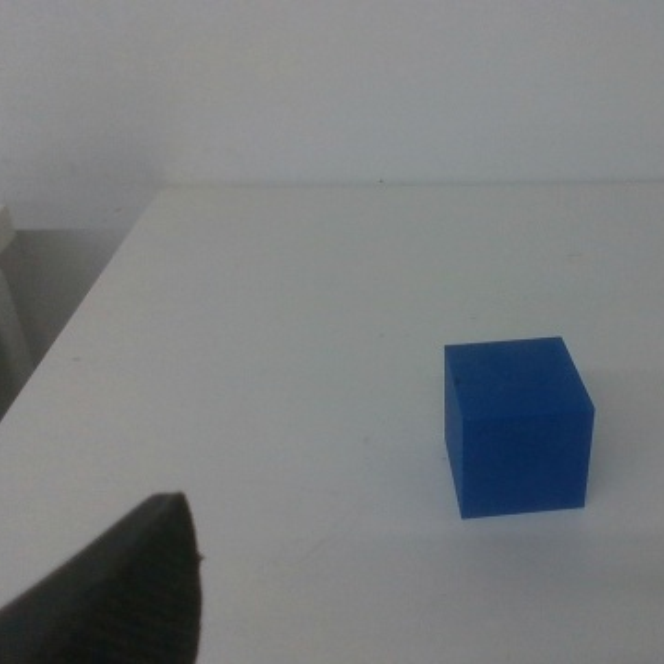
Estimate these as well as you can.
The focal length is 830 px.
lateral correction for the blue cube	Right
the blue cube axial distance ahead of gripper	17.6 centimetres
